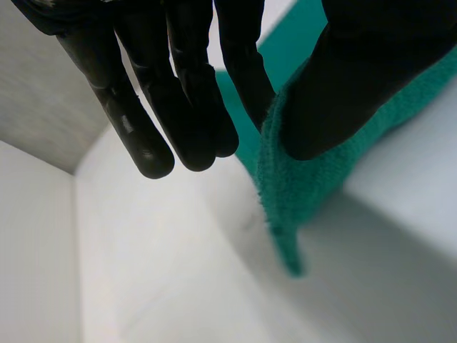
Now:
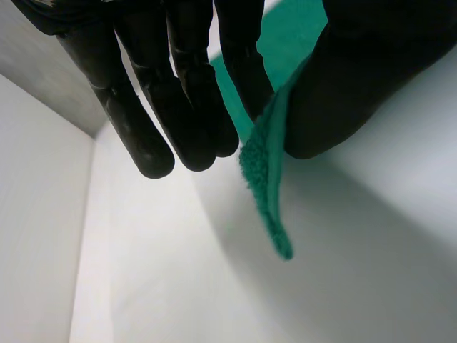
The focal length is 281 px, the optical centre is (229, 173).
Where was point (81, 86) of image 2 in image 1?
[55, 127]
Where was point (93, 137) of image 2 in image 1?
[73, 174]
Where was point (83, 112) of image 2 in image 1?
[59, 151]
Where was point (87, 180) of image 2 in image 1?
[73, 216]
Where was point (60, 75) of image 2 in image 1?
[33, 120]
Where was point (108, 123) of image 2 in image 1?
[85, 157]
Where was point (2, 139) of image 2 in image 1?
out of view
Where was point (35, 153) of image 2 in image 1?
[20, 199]
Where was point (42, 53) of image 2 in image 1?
[13, 103]
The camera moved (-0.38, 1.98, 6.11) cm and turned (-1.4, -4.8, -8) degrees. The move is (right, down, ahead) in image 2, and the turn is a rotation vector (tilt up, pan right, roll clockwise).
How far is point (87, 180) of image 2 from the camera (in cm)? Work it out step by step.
Same point in image 1: (73, 216)
Lens distortion: small
Without the rotation = (73, 216) rotated by (1.4, 4.8, 8) degrees = (99, 188)
Shift in x = 99 − 87 = 12 px
Pixels from centre = 99 − 229 = -130 px
Depth = (focal length × move right − pixels from centre × move ahead) / shift = (281 × (-0.38) − (-130) × 6.11) / 12 = (-106.78 − (-794.3)) / 12 = 687.52 / 12 = 57.3 cm
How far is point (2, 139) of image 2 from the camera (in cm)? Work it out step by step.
Same point in image 1: out of view, so can't triangulate
Depth ≈ 46.7 cm
